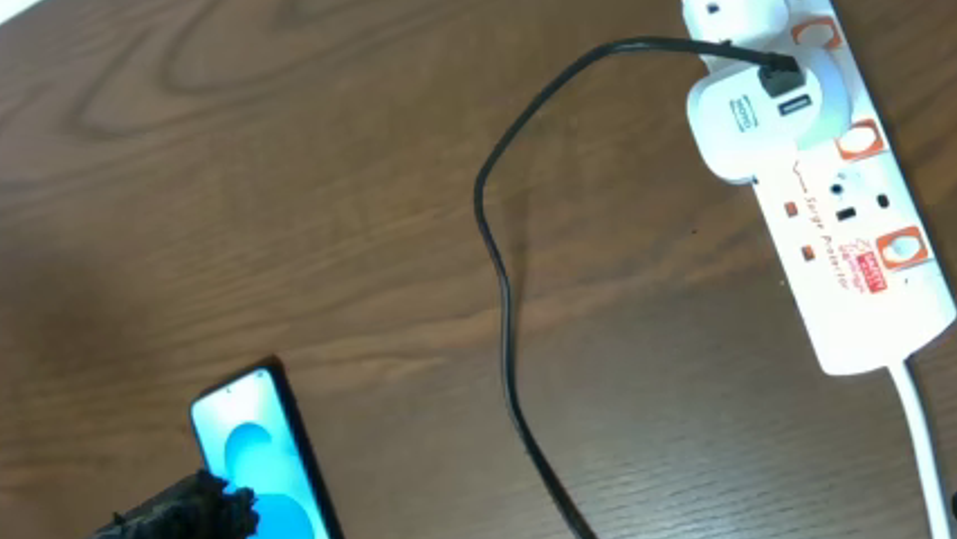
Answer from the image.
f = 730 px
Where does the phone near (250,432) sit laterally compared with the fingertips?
left 206 millimeters
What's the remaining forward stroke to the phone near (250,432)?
298 millimeters
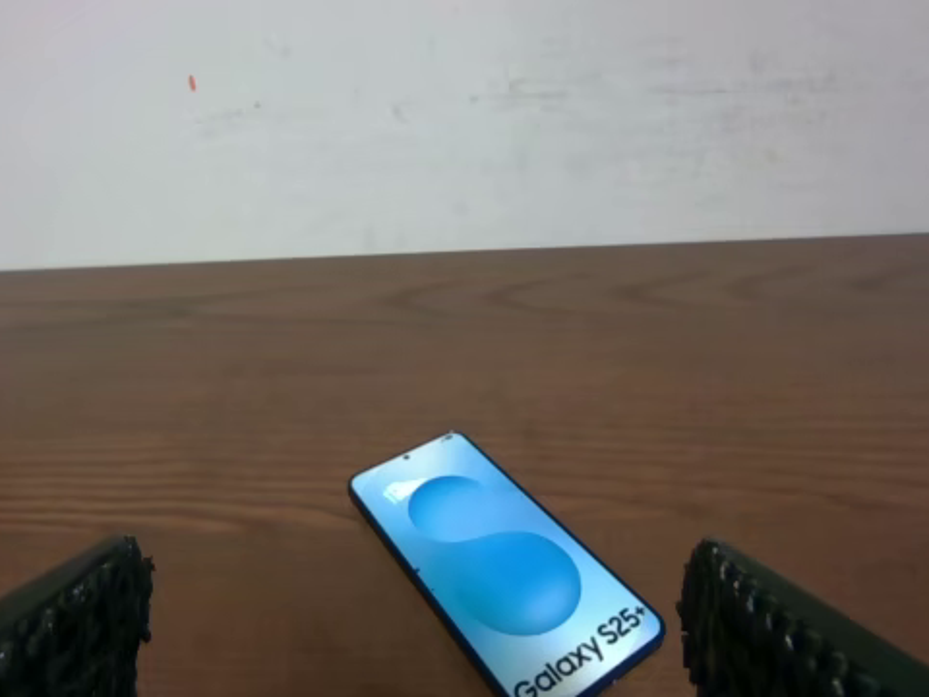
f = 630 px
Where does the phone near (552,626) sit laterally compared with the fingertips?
right 56 millimeters
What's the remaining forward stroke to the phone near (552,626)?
114 millimeters
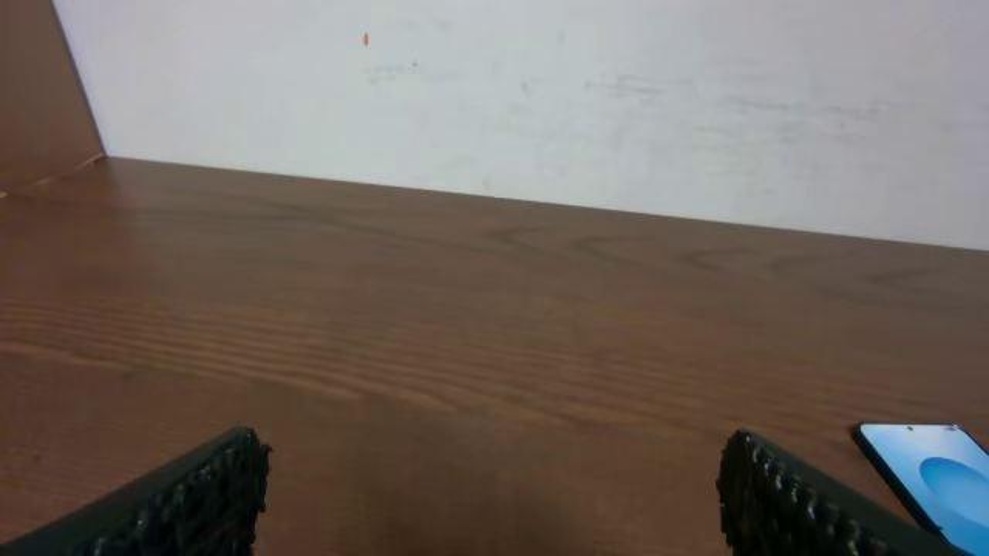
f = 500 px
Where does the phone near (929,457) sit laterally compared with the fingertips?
right 269 millimeters
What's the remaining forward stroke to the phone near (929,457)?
158 millimeters
